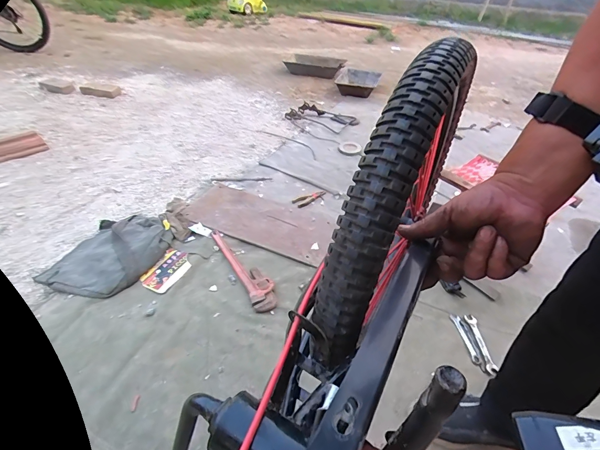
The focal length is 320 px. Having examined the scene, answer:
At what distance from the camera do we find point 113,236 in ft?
3.588

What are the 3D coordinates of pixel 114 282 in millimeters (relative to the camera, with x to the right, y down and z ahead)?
(-541, 167, 945)

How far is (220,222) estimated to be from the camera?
1216 mm

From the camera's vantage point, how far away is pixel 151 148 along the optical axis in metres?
1.715

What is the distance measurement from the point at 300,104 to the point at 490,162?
1473 mm

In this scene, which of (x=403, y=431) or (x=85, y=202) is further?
(x=85, y=202)

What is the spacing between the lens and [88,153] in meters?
1.651

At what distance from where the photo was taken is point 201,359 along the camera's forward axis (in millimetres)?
814

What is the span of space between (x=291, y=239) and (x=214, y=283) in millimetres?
302

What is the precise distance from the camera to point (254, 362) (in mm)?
806

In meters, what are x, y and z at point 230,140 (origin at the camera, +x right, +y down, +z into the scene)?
(-0.395, -0.481, 1.843)

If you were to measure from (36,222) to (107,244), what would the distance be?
1.208 ft

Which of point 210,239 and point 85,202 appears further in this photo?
point 85,202

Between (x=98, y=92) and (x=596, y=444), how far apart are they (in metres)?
2.899

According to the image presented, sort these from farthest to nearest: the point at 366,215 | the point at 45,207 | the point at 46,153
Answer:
1. the point at 46,153
2. the point at 45,207
3. the point at 366,215

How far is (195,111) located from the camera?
86.10 inches

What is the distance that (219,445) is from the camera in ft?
0.728

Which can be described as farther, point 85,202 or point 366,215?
point 85,202

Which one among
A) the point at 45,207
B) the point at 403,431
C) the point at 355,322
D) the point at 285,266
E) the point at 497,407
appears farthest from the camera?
the point at 45,207

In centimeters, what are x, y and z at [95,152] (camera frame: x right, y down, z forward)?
(-104.6, -37.1, 165.8)

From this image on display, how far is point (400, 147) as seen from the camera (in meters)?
0.274

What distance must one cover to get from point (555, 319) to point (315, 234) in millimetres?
766

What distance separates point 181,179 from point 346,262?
4.466ft
